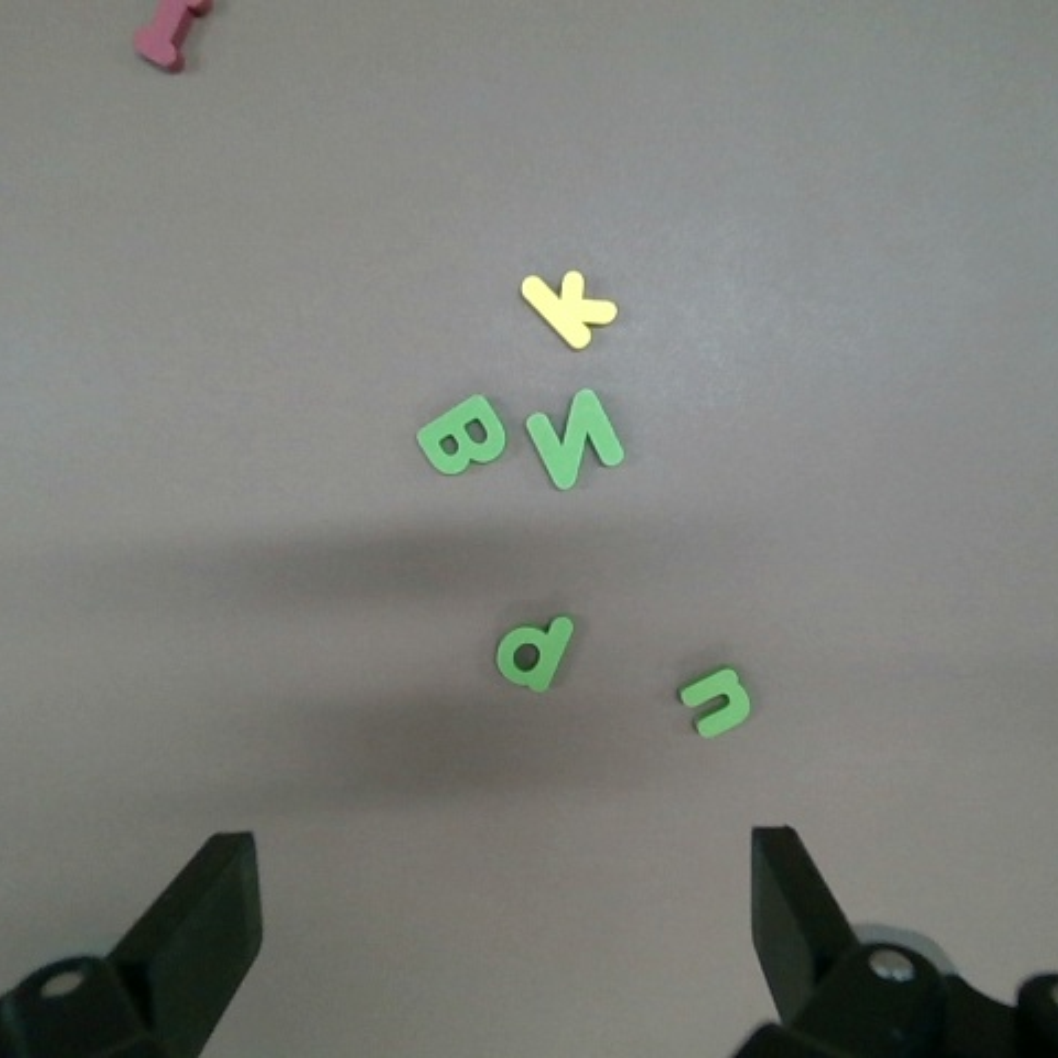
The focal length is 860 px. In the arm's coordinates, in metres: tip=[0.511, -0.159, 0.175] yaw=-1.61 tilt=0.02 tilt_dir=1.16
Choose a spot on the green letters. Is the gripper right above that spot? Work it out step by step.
Green letters: pixel (554, 649)
Where the gripper would land: (539, 635)
Gap right in the image ≈ 0.006 m
Gap up in the image ≈ -0.006 m
Image right, in the arm's axes = (cos(yaw), sin(yaw)) = (cos(-1.61), sin(-1.61)) = (-0.039, -0.999)
Image up, in the arm's axes = (-sin(yaw), cos(yaw)) = (0.999, -0.039)
Move = gap right * image right + gap up * image up = 0.006 * (-0.039, -0.999) + (-0.006) * (0.999, -0.039) = (-0.006, -0.006) m
New position = tip + move = (0.511, -0.159) + (-0.006, -0.006) = (0.505, -0.165) m
Length of the move = sqrt((-0.006)^2 + (-0.006)^2) = 0.008 m
Lined up (within 0.02 m)? 0.008 < 0.02, so yes
